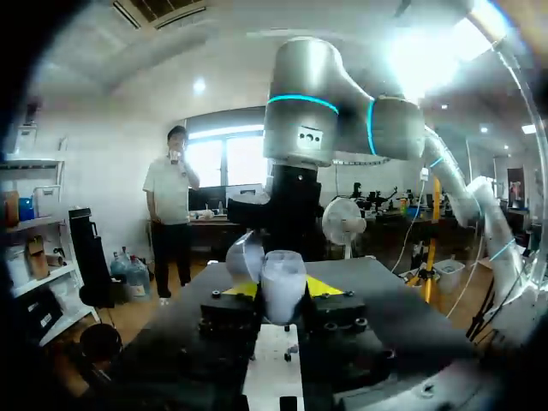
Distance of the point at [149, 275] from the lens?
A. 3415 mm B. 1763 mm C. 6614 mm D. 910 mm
B
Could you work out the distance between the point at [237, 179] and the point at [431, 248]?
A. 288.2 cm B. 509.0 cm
A
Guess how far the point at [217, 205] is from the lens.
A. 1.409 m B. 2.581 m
B
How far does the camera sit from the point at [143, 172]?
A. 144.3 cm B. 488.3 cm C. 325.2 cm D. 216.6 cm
D
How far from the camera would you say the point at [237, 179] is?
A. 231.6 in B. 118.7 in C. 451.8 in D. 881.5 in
B
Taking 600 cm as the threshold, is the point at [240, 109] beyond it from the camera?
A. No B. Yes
A
